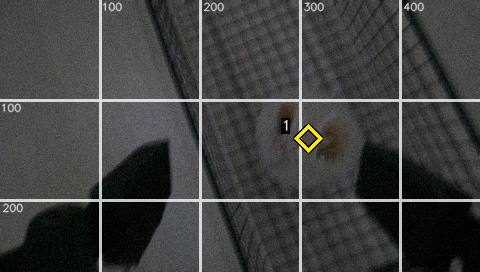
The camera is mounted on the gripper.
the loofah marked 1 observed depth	13.9cm
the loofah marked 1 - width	5.9cm
